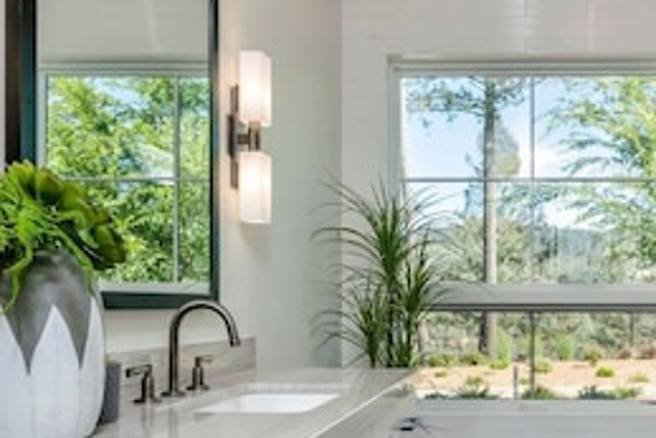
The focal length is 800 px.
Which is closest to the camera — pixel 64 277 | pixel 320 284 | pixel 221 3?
pixel 64 277

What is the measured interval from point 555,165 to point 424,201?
0.68 meters

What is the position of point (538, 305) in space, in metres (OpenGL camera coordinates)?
(1.03, -0.42, -3.79)

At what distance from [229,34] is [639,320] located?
232 centimetres

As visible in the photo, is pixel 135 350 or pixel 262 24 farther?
pixel 262 24

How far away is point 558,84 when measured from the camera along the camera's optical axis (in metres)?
3.95

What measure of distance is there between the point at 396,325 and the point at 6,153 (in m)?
2.19

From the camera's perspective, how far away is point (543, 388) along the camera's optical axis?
12.4ft

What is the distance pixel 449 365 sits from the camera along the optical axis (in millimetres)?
3899

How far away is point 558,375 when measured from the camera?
3.76m

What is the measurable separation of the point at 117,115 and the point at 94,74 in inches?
4.2

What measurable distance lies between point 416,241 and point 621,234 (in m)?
1.02

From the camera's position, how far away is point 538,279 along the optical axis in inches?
150

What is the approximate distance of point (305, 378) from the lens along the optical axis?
8.19 feet

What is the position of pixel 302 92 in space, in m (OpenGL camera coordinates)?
(-0.08, 0.51, -3.49)

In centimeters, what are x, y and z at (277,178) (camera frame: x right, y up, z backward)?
(-16, 14, -311)

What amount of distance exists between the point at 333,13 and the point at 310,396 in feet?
7.67

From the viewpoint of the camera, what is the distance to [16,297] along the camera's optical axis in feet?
4.32

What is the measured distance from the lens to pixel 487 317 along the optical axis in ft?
12.8

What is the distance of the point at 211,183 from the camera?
247 centimetres

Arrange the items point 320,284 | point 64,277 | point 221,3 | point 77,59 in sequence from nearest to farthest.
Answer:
point 64,277 < point 77,59 < point 221,3 < point 320,284

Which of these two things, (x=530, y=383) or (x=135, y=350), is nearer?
(x=135, y=350)

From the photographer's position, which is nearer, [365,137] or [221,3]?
[221,3]
